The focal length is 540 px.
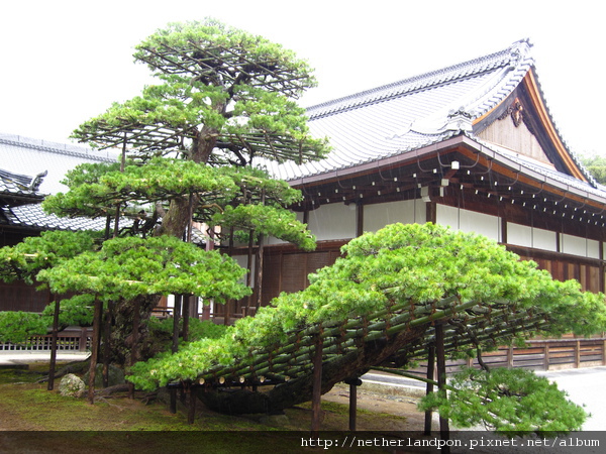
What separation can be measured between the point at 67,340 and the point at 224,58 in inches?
504

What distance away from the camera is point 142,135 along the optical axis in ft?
29.6

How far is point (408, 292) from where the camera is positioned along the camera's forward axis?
196 inches

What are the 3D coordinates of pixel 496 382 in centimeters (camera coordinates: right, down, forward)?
(212, 171, 589)

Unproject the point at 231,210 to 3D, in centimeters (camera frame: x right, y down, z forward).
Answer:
(-113, -26, 852)

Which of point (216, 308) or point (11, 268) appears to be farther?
point (216, 308)

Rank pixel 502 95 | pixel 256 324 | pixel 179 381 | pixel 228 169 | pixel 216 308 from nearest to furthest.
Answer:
1. pixel 256 324
2. pixel 179 381
3. pixel 228 169
4. pixel 502 95
5. pixel 216 308

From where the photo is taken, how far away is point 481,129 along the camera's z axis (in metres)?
13.1

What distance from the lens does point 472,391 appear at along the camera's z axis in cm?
571

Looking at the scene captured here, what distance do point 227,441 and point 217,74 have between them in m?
6.03

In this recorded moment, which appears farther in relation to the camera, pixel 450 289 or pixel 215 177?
pixel 215 177

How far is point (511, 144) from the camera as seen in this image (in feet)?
46.4

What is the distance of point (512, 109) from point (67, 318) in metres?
11.8

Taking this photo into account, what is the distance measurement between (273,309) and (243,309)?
682cm

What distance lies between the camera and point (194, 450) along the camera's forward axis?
20.7ft

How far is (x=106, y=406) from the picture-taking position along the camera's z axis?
802cm

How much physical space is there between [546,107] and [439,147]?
7.40m

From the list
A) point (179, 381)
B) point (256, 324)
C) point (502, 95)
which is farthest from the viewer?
point (502, 95)

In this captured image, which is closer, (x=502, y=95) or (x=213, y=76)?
(x=213, y=76)

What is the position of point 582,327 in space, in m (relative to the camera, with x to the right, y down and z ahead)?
(2.95, 1.06, 5.68)

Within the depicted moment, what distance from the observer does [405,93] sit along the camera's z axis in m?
18.6

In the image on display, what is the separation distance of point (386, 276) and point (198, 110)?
459cm

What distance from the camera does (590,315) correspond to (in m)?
5.48
